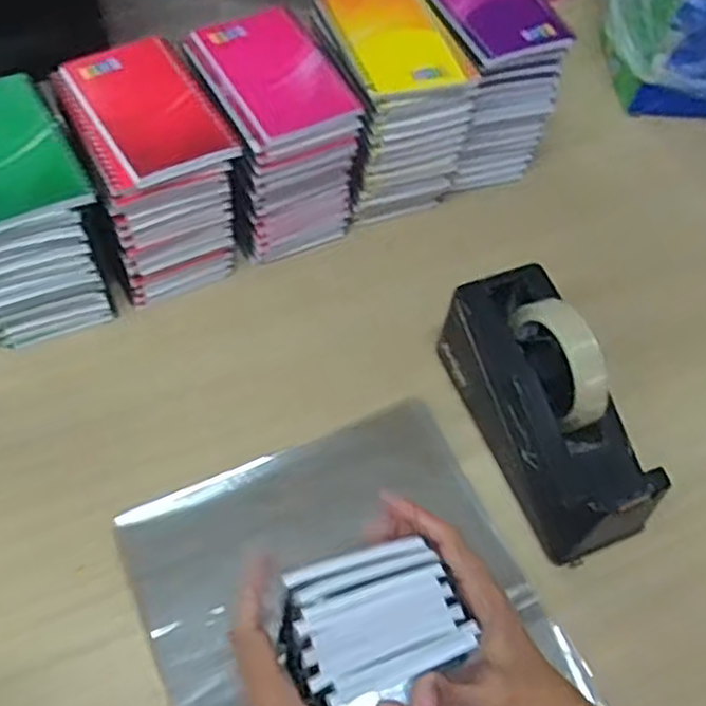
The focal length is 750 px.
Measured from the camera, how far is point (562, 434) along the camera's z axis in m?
0.533

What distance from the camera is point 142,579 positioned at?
526 mm

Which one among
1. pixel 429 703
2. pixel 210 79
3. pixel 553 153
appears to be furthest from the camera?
pixel 553 153

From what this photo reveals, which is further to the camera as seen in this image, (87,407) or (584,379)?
(87,407)

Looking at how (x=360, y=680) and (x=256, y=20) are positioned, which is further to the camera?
(x=256, y=20)

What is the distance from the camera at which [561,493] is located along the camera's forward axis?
0.538 metres

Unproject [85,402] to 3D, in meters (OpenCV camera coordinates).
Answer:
(-0.228, 0.042, 0.638)

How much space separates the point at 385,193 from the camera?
0.691 m

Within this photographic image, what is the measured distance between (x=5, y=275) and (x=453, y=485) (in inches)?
14.40

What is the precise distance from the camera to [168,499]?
0.562m

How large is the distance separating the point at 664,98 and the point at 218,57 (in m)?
0.502

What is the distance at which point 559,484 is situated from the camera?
537 mm

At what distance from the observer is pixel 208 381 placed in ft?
2.183

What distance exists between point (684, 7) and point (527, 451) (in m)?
0.497

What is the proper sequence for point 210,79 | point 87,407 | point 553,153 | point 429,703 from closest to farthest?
point 429,703
point 210,79
point 87,407
point 553,153

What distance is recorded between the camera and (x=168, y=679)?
499 mm

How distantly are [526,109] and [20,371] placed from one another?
499 mm

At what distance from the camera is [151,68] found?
568mm

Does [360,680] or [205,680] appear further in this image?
[205,680]

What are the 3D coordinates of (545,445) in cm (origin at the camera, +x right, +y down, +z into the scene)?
(13.7, 6.6, 53.7)

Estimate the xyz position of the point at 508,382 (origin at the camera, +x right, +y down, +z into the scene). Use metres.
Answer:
(0.113, 0.021, 0.549)

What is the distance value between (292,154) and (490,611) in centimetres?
35.8

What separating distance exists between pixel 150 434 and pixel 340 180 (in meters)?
0.273
